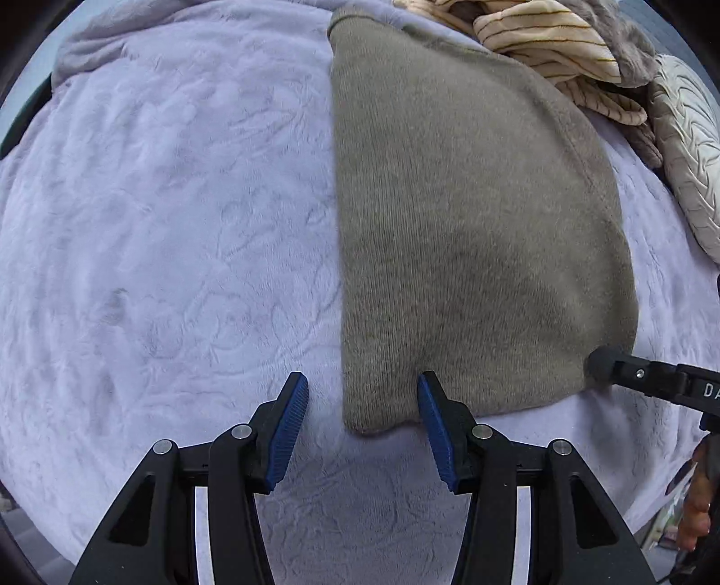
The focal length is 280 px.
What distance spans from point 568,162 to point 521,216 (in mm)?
98

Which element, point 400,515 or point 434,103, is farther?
point 434,103

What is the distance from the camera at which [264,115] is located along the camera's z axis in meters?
0.146

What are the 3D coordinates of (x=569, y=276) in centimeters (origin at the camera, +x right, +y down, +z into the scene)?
(12.5, -1.8, 13.1)

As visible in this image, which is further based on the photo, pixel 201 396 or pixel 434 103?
pixel 434 103

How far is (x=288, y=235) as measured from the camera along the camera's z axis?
133 mm

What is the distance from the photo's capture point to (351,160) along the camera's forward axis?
0.135 metres

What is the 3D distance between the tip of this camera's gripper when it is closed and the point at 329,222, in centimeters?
7.9

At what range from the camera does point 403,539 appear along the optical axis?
10.7 cm

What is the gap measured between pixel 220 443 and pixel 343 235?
4.13 inches

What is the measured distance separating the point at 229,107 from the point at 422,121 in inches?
5.31

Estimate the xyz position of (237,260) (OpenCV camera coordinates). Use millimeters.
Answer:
(-62, -23, 129)

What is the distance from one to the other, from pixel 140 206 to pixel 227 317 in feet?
0.341

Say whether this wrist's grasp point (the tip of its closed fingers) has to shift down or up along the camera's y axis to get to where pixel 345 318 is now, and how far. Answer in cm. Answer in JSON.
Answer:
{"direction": "up", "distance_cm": 2.9}

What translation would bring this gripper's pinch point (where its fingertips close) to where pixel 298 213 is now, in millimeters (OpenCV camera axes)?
(-32, -82, 5)

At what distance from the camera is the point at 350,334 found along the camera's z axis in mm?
125

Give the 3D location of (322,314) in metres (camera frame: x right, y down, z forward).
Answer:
(-0.018, 0.004, 0.128)

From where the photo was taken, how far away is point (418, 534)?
107 millimetres

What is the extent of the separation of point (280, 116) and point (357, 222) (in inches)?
3.96

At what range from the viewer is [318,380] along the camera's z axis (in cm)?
12.2

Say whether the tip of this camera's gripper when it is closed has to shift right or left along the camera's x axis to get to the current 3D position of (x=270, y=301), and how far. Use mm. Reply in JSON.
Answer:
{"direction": "left", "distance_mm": 43}

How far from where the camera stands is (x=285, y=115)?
147mm

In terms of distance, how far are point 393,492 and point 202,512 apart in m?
0.110

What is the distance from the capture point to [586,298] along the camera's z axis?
0.133 meters
